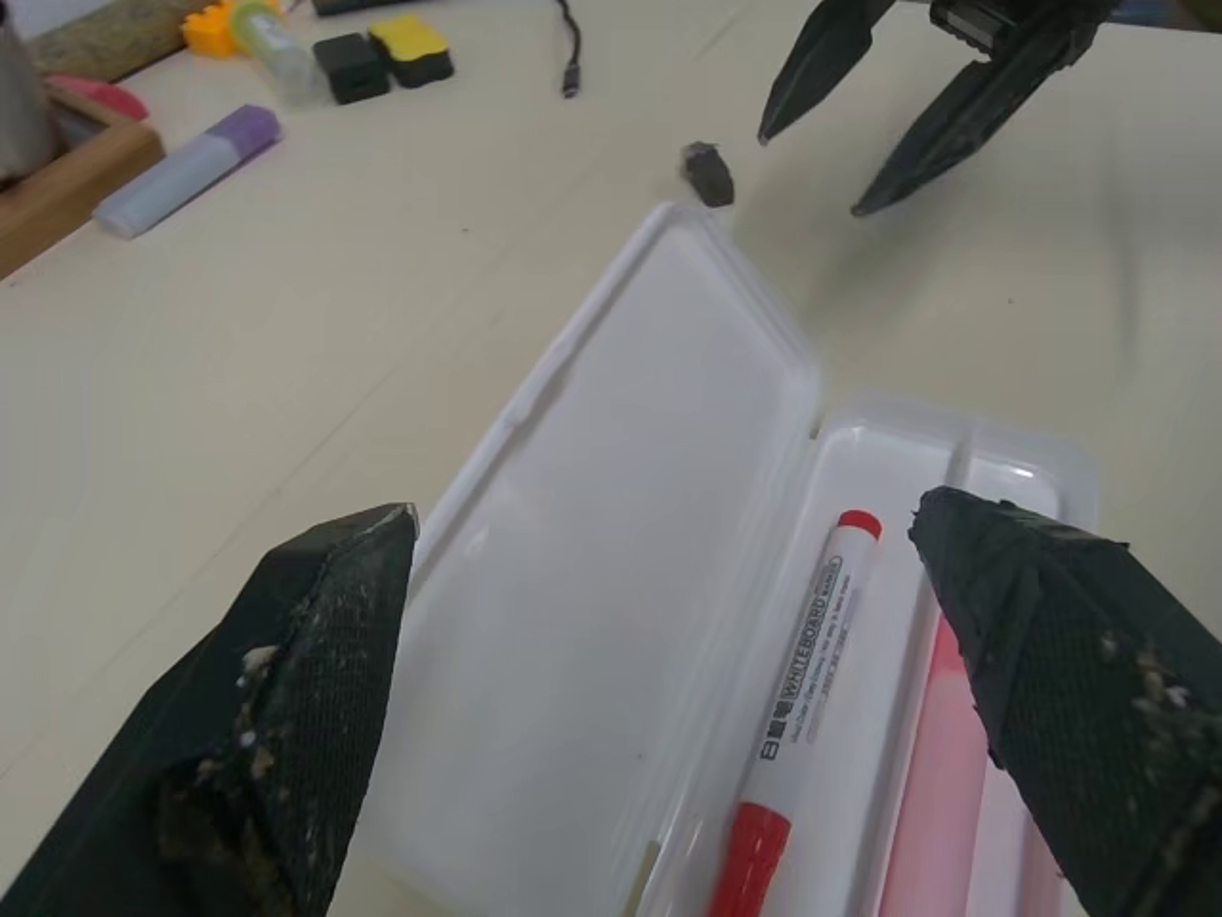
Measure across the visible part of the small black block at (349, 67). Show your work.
Actual size ~ 3.5 cm
Opposite edges: (327, 78), (377, 55)
Size in pixels = sqrt((377 - 327)**2 + (78 - 55)**2) = 55 px
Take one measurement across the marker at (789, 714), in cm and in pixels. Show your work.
Actual size ~ 1.3 cm
Opposite edges: (771, 709), (818, 723)
Size in pixels = sqrt((818 - 771)**2 + (723 - 709)**2) = 49 px
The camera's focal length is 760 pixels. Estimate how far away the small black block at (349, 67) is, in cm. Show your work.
Distance = focal length * actual size / size in pixels = 760 * 3.5 / 55 = 48.4 cm
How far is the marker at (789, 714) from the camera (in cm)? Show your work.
Distance = focal length * actual size / size in pixels = 760 * 1.3 / 49 = 20.2 cm
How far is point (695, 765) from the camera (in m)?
0.202
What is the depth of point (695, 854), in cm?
18.7
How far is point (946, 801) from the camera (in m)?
0.195
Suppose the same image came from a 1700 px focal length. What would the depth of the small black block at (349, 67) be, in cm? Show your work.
Distance = focal length * actual size / size in pixels = 1700 * 3.5 / 55 = 108.2 cm
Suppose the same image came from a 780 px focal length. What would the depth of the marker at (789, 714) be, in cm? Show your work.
Distance = focal length * actual size / size in pixels = 780 * 1.3 / 49 = 20.7 cm
